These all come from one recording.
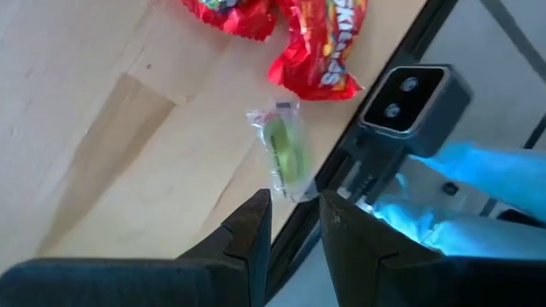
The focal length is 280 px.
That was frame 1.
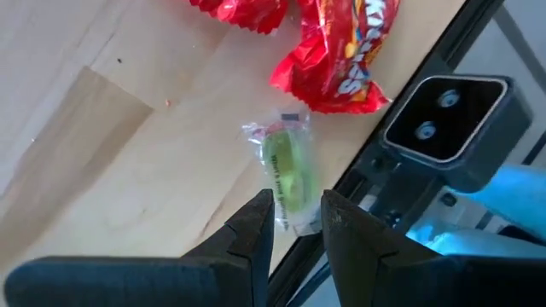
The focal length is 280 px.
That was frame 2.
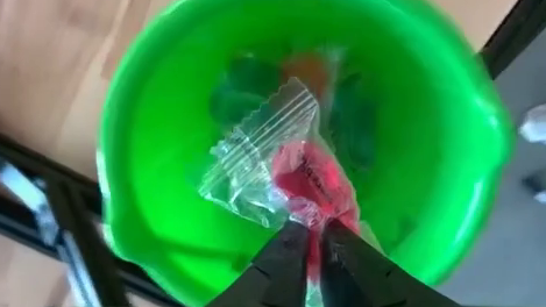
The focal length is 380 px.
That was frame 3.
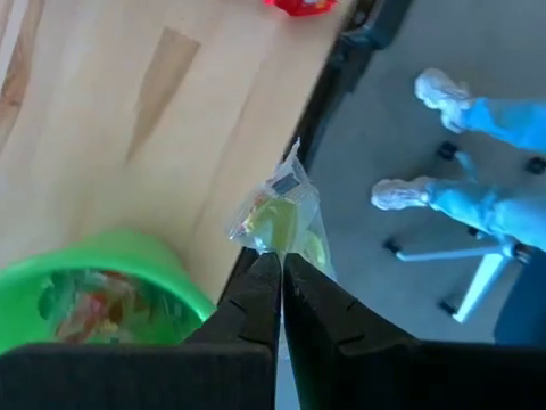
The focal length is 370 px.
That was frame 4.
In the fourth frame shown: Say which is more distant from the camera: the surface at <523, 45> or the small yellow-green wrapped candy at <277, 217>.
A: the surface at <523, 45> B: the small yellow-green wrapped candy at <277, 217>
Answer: A: the surface at <523, 45>
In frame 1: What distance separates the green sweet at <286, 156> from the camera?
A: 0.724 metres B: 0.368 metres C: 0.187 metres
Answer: C: 0.187 metres
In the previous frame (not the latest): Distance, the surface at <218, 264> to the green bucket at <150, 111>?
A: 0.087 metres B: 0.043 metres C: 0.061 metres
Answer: A: 0.087 metres
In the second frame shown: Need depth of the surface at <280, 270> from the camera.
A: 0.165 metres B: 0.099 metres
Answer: A: 0.165 metres
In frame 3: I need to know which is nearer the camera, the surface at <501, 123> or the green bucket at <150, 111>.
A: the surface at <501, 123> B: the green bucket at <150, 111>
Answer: A: the surface at <501, 123>
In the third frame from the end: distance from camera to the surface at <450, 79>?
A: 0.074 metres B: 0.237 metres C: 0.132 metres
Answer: C: 0.132 metres
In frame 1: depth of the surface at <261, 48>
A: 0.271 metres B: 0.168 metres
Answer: B: 0.168 metres
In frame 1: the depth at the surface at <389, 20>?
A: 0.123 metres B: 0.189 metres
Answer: B: 0.189 metres
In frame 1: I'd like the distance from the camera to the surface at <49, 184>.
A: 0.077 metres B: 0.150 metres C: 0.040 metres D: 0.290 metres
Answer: B: 0.150 metres
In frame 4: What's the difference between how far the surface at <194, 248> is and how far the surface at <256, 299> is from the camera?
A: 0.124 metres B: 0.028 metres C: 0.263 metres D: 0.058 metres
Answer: C: 0.263 metres
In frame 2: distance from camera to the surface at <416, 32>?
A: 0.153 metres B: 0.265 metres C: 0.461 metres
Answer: A: 0.153 metres
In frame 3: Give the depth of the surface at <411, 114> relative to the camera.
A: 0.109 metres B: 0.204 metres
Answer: B: 0.204 metres
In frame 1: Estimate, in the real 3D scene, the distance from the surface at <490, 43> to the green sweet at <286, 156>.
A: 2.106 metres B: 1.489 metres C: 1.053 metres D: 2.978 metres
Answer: B: 1.489 metres
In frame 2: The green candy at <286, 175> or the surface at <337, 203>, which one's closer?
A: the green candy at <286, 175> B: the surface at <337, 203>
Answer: B: the surface at <337, 203>
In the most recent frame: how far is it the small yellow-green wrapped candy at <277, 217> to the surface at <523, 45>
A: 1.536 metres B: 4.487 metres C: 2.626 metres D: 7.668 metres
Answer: A: 1.536 metres
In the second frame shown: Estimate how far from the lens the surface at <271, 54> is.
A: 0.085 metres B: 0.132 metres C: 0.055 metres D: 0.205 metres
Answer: B: 0.132 metres
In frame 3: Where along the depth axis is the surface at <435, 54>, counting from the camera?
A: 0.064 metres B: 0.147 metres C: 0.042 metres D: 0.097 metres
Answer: B: 0.147 metres
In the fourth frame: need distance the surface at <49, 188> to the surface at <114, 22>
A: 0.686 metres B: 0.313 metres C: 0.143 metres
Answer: C: 0.143 metres
